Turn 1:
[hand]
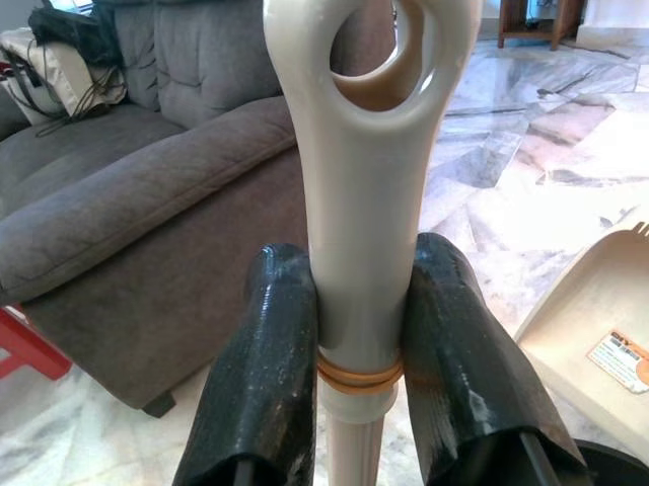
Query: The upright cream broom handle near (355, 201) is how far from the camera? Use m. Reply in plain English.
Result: It's 0.07 m away.
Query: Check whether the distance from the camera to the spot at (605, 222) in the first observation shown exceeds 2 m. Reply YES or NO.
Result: NO
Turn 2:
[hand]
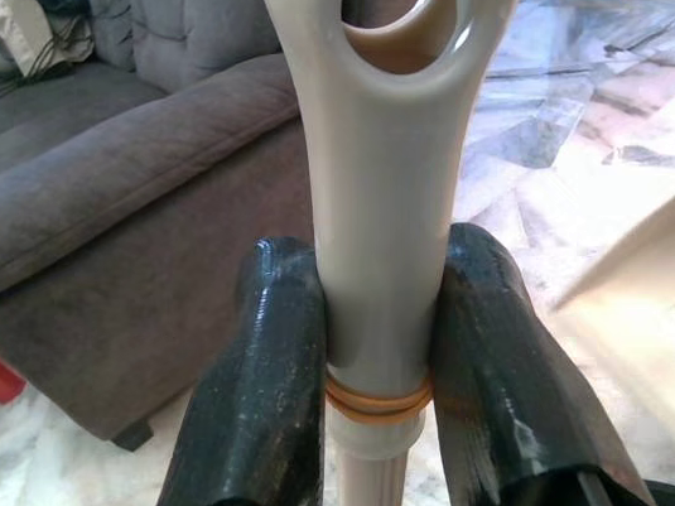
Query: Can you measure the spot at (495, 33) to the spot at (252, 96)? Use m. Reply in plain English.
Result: My estimate is 0.78 m.
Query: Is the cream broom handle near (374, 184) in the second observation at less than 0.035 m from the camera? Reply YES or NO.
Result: NO
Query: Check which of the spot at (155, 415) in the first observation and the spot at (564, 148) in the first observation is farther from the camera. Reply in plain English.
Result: I'd go with the spot at (564, 148) in the first observation.
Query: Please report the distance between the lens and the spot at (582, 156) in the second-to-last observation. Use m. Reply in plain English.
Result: That's 1.38 m.
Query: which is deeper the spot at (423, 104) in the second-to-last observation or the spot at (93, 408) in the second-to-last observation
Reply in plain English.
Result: The spot at (93, 408) in the second-to-last observation is more distant.
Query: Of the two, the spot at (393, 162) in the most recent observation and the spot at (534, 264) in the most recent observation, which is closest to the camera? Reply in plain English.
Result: I'd say the spot at (393, 162) in the most recent observation.
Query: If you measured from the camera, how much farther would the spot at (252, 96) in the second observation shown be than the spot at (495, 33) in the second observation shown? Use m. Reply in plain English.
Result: By about 0.73 m.
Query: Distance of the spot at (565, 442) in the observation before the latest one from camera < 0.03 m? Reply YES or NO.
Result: NO
